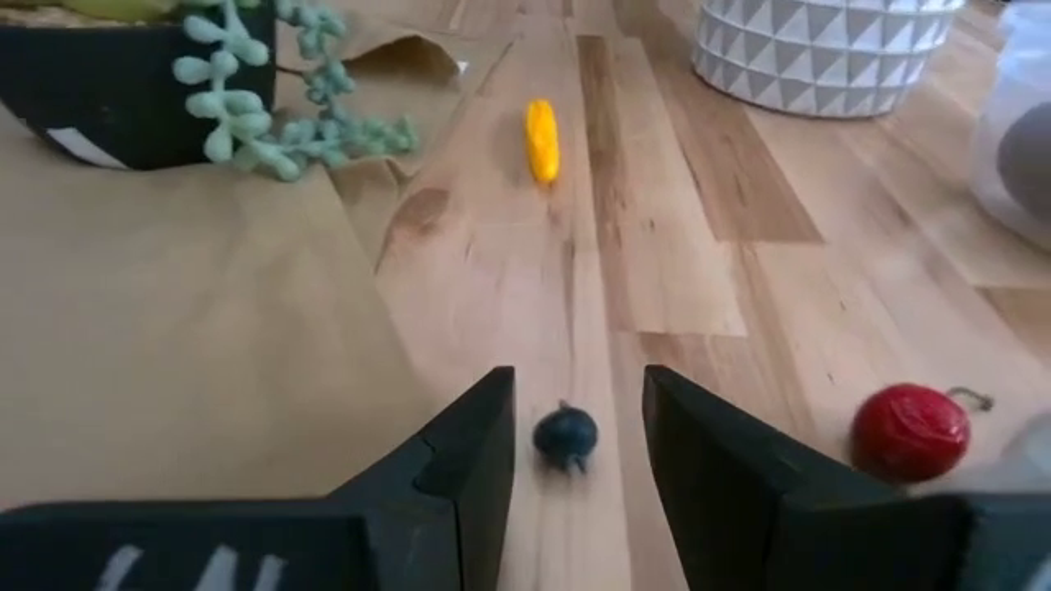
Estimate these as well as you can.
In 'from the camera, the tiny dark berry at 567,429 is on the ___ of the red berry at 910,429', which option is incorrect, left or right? Right
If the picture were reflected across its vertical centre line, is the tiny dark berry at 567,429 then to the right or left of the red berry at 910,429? Right
